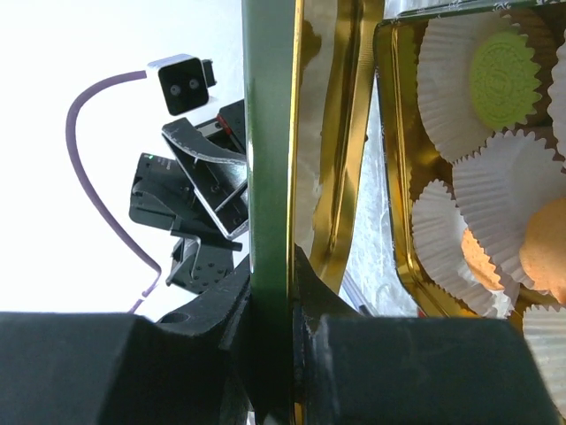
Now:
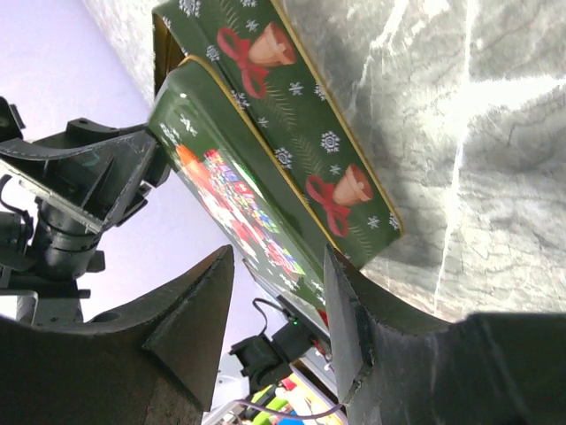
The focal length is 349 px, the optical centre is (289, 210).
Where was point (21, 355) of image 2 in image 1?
on the gripper
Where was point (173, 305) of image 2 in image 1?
on the gripper
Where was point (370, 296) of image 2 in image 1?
on the gripper
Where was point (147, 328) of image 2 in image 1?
on the gripper
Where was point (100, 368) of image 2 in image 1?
on the gripper
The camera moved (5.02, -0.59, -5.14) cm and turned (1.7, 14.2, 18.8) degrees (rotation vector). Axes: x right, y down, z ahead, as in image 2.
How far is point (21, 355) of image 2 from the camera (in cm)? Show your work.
Match in image 1: it moves with the camera, so can't triangulate
Depth ≈ 3.9 cm
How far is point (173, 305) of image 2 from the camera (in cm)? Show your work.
Match in image 1: it moves with the camera, so can't triangulate
Depth ≈ 8.3 cm
